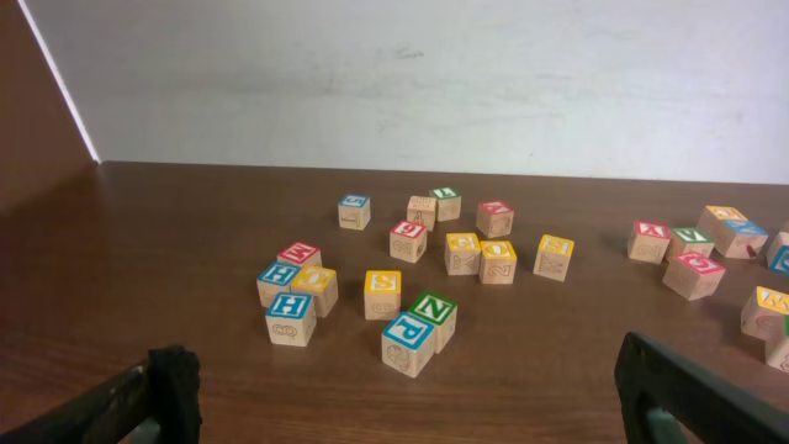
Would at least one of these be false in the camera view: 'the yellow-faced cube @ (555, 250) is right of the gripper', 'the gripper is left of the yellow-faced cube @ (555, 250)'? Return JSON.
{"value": "no"}

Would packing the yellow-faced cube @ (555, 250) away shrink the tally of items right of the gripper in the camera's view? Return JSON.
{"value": "yes"}

